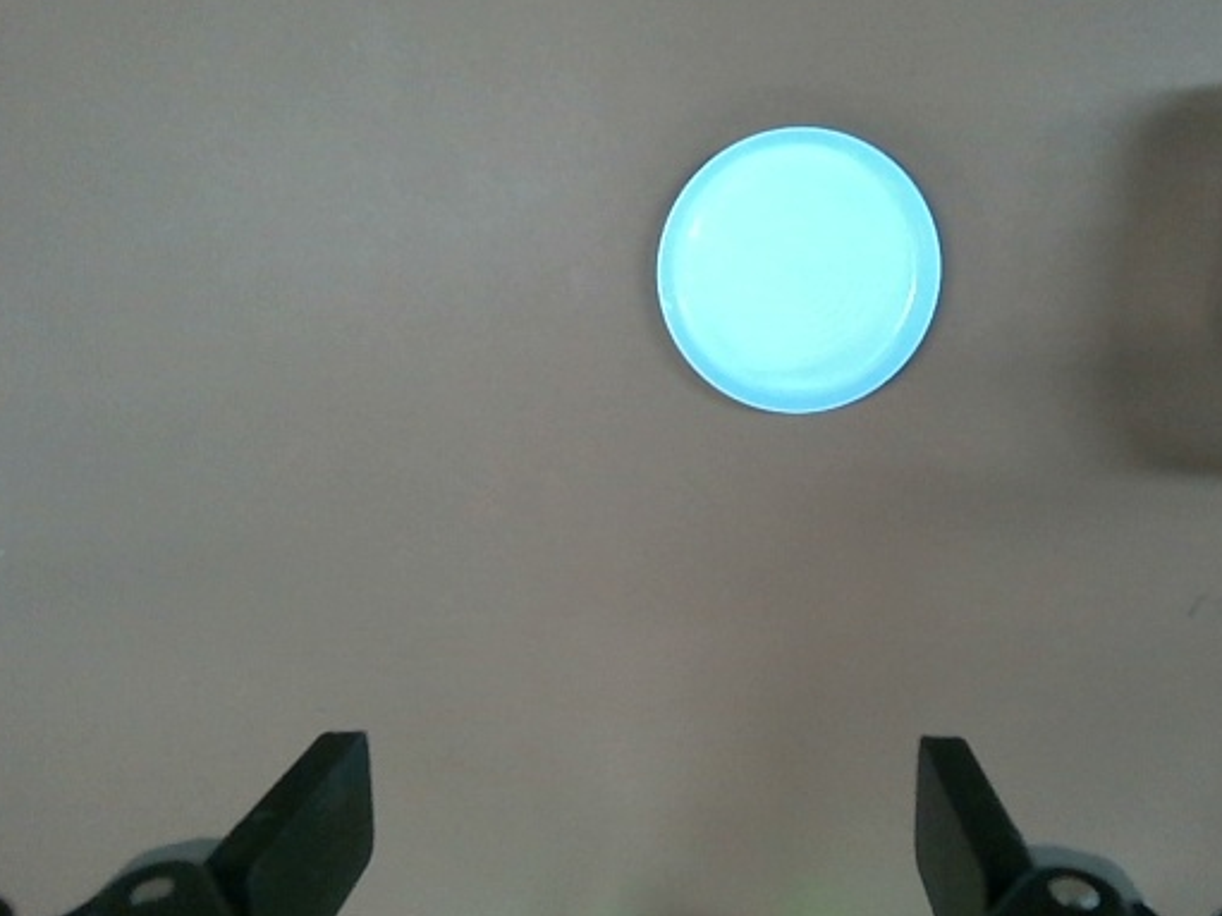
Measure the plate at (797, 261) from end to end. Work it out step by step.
Real size ~ 18.4 cm
Edges: (799, 127), (799, 412)
Size in the image = 412 - 127 = 285 px
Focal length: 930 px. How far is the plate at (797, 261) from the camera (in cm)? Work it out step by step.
Depth = focal length * real size / size in the image = 930 * 18.4 / 285 = 60.0 cm
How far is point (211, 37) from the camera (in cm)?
60.8
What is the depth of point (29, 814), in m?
0.730
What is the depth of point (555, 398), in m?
0.647
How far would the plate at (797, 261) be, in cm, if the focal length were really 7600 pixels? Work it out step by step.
Depth = focal length * real size / size in the image = 7600 * 18.4 / 285 = 490.7 cm
